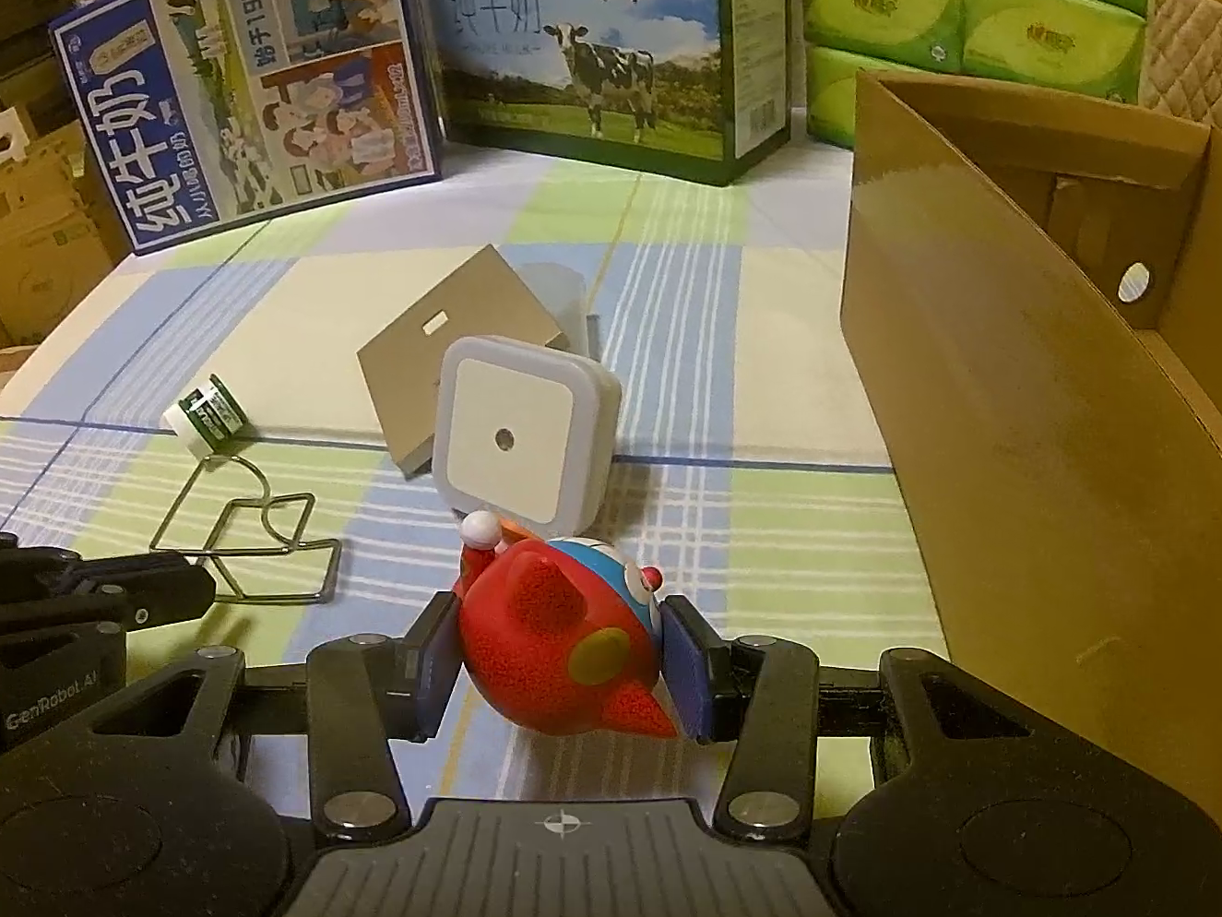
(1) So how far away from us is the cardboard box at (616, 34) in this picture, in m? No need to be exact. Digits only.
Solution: 0.40
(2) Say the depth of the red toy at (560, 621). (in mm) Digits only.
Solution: 115
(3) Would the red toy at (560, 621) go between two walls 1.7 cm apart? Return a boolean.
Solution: false
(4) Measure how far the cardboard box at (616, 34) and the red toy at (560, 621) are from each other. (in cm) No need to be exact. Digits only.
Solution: 42
